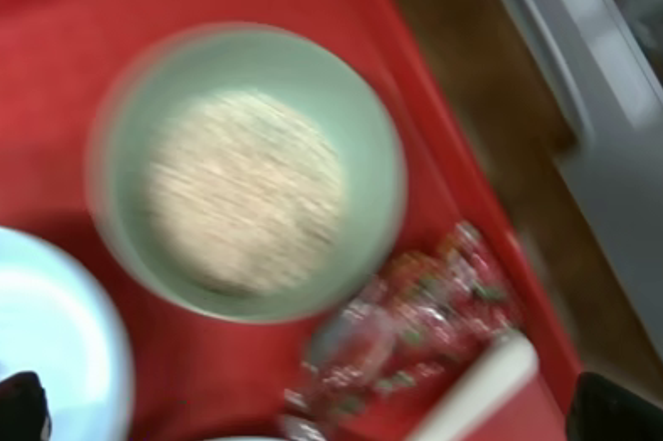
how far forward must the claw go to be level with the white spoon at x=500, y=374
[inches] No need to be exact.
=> 5 in
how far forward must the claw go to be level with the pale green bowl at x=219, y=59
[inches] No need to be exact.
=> 7 in
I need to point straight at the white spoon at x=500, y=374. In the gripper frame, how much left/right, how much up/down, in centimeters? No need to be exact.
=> right by 9 cm and down by 11 cm
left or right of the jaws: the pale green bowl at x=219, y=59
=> left
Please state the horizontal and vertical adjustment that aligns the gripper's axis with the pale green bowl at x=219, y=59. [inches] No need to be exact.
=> left by 2 in and up by 1 in
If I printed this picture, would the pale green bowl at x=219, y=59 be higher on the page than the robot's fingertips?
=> yes
